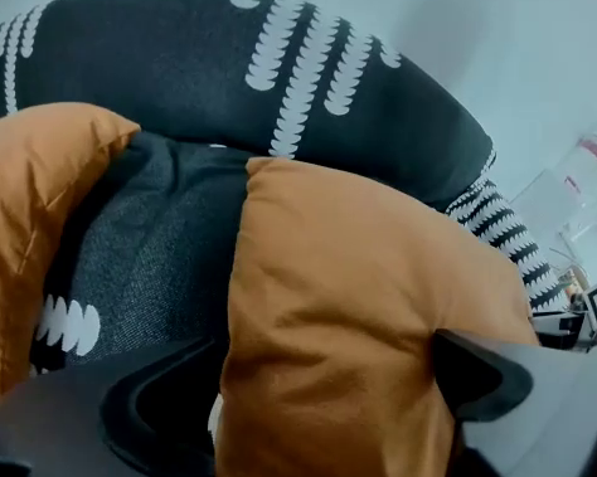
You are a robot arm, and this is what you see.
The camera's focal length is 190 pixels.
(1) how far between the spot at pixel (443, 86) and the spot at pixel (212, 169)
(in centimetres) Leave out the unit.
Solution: 54.0
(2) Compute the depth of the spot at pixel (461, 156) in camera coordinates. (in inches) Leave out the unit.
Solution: 14.4
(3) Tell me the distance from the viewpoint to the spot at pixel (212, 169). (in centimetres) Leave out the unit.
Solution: 29.7
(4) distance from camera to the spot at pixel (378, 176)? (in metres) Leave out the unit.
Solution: 0.379
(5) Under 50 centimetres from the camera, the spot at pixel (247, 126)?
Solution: Yes.
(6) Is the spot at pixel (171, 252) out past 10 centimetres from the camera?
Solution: Yes.
